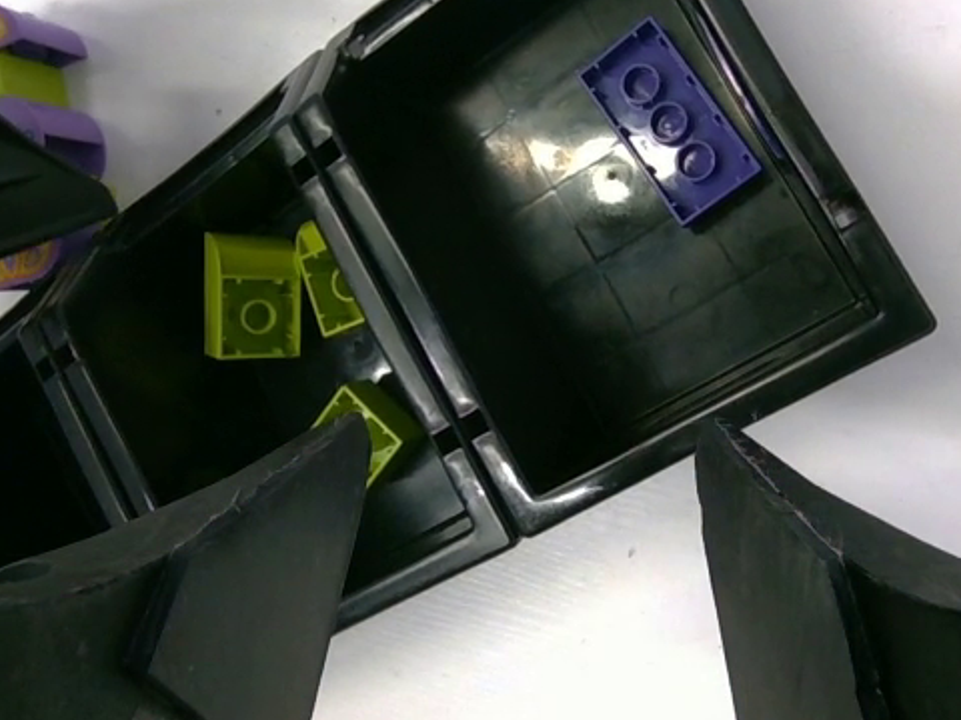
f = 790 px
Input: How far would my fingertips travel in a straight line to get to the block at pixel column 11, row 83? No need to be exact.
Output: 310 mm
